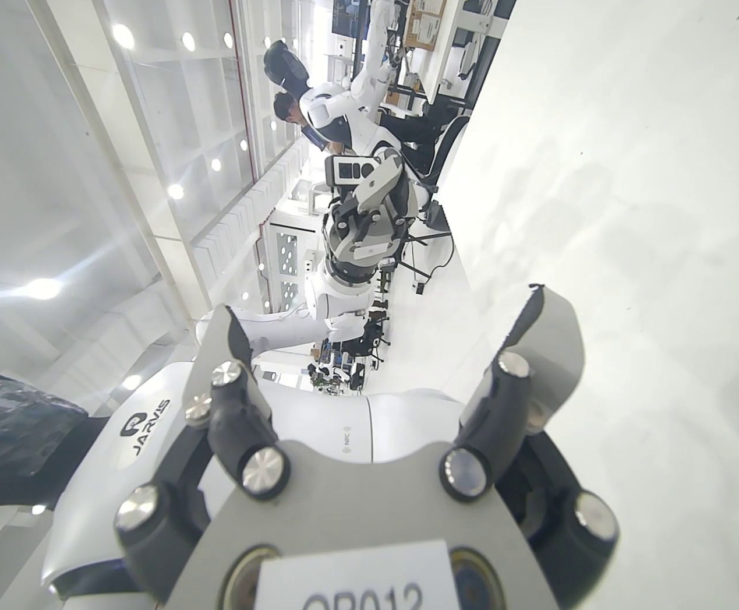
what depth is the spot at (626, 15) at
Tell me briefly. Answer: The spot at (626, 15) appears at a camera distance of 18.4 centimetres.
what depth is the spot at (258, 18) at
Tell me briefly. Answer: The spot at (258, 18) appears at a camera distance of 400.2 centimetres.
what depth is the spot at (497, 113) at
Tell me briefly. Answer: The spot at (497, 113) appears at a camera distance of 36.7 centimetres.
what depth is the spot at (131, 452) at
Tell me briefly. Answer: The spot at (131, 452) appears at a camera distance of 35.1 centimetres.
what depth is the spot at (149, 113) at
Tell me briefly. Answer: The spot at (149, 113) appears at a camera distance of 316.0 centimetres.
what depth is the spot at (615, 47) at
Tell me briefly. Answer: The spot at (615, 47) appears at a camera distance of 19.2 centimetres.
